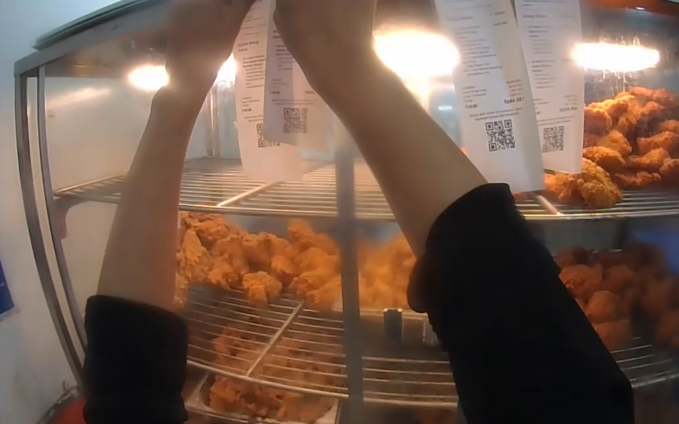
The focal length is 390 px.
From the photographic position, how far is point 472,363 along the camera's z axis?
171 mm

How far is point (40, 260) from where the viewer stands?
501 mm

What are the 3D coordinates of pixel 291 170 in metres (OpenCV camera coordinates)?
(-0.042, -0.036, 0.329)

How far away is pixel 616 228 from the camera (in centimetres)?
80.1

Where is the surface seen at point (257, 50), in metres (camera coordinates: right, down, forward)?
(-0.071, -0.135, 0.299)

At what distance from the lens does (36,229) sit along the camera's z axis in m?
0.491

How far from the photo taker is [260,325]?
28.70 inches

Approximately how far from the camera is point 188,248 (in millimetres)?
727

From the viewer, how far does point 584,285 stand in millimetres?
512

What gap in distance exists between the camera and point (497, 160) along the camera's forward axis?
250 mm

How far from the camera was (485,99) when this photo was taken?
245 millimetres

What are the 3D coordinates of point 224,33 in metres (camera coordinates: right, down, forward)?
(-0.090, -0.133, 0.259)
